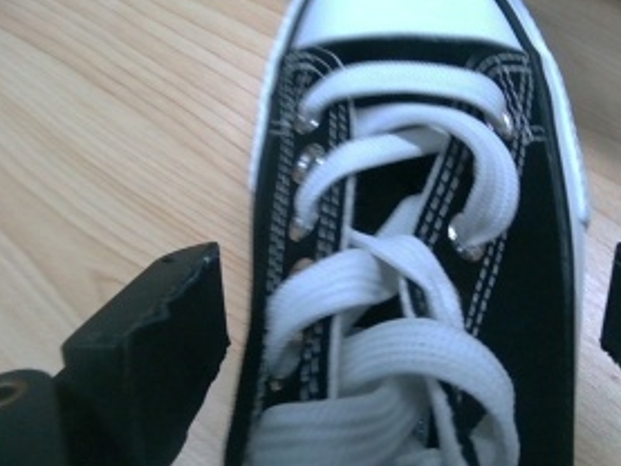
Tell me how far it is between the black-and-white sneaker at 413,249 and point 375,417. Use cm. -> 2.8
How far does the camera sit from point 297,151? Use cm. -> 11.4
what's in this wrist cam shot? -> A black canvas sneaker with white laces and a white toe cap sits on a light wood-grain surface, with dark gripper fingers at the left and right edges.
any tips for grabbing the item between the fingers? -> Squeeze gently from both sides, avoid snagging loose laces.
Okay, the black-and-white sneaker at 413,249 versus point 353,57: which one's closer to the camera? -> black-and-white sneaker at 413,249
